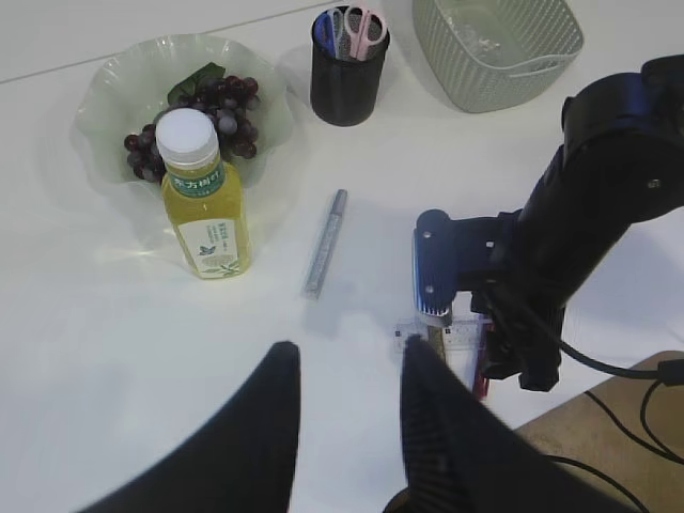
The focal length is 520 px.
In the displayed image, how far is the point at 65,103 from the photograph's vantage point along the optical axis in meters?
0.603

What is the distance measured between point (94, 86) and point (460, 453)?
0.576 meters

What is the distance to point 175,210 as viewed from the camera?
1.348 feet

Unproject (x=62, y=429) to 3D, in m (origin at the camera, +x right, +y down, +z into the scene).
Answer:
(-0.242, 0.164, 0.458)

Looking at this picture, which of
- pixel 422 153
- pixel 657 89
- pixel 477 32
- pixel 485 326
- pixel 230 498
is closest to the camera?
pixel 230 498

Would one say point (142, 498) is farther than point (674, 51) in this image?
No

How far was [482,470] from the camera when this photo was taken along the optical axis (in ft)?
0.230

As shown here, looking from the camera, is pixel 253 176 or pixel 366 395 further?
pixel 253 176

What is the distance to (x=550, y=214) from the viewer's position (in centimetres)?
30.5

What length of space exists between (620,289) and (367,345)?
28.2 centimetres

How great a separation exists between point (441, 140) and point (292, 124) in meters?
0.187

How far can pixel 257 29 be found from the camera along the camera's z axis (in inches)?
26.85

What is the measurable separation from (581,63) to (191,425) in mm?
652

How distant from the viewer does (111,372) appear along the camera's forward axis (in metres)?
0.482

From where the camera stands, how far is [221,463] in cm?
7.2

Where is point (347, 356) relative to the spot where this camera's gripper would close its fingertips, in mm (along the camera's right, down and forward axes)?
(3, 81, 387)

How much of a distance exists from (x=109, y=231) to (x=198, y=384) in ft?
0.608

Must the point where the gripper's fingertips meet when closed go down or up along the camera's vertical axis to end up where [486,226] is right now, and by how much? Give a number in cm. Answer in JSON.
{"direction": "up", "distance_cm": 4.1}

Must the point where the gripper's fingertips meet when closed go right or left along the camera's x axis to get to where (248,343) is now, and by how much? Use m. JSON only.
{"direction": "left", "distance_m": 0.093}

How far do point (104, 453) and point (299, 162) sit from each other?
0.344 m

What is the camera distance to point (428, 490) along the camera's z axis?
92 millimetres

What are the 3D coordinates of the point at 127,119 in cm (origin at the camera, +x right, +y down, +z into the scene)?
(-23.3, -13.0, 57.5)

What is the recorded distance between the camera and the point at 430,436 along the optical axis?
3.55 inches

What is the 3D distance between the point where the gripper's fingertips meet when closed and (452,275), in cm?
25.6

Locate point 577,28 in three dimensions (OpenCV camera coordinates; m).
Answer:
(0.269, -0.242, 0.608)

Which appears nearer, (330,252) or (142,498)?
(142,498)

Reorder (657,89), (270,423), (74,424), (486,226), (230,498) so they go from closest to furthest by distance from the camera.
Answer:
(230,498), (270,423), (657,89), (486,226), (74,424)
